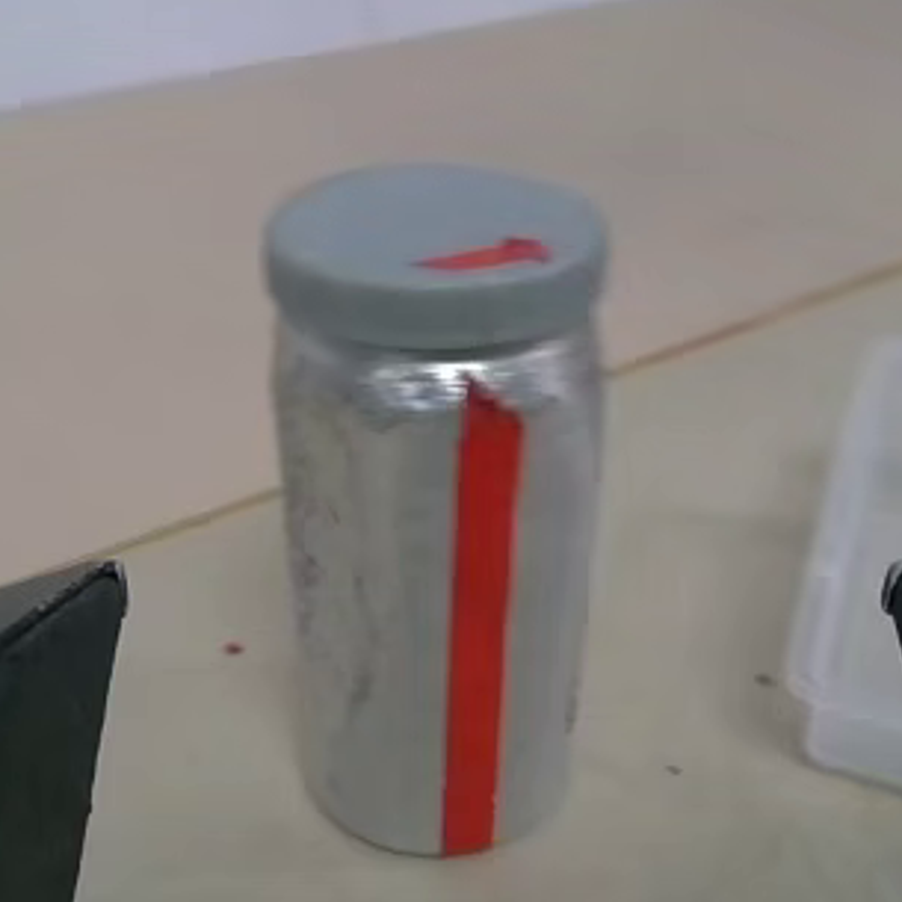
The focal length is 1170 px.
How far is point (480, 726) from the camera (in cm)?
19.3
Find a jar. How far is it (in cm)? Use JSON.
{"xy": [442, 548], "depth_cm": 17.3}
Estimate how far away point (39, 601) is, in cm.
8.6
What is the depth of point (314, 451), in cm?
17.2
